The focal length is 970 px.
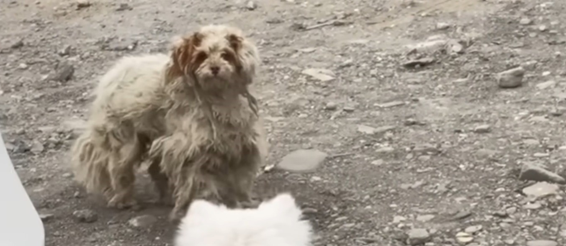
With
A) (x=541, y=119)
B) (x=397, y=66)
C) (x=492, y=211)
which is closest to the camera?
(x=492, y=211)

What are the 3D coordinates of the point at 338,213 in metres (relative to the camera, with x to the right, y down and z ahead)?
(0.27, 0.44, 4.69)

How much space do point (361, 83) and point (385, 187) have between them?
4.89ft

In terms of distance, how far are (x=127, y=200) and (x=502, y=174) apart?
1917 millimetres

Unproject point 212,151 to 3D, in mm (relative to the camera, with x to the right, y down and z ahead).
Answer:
(-339, 139, 4655)

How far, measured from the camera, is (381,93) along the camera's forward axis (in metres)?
6.07

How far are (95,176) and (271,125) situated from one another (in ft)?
4.16

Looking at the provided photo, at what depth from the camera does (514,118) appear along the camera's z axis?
551 centimetres

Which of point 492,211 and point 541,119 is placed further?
point 541,119

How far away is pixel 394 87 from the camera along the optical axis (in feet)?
20.2

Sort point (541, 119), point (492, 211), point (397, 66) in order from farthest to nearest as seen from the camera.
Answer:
point (397, 66) → point (541, 119) → point (492, 211)

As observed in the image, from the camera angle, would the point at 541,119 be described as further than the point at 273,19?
No

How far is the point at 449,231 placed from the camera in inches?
173

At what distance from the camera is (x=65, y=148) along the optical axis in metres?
5.70

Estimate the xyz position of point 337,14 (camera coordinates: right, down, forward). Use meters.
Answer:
(0.43, -0.85, 7.58)

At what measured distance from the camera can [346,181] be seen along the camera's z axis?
197 inches

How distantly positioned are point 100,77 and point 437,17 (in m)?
2.52

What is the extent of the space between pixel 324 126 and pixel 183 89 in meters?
1.37

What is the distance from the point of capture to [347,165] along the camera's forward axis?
5.18 m

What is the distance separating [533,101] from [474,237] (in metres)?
1.66

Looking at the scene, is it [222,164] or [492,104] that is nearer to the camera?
[222,164]

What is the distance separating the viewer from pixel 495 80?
6053mm

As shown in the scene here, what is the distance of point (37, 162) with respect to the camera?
5494 mm
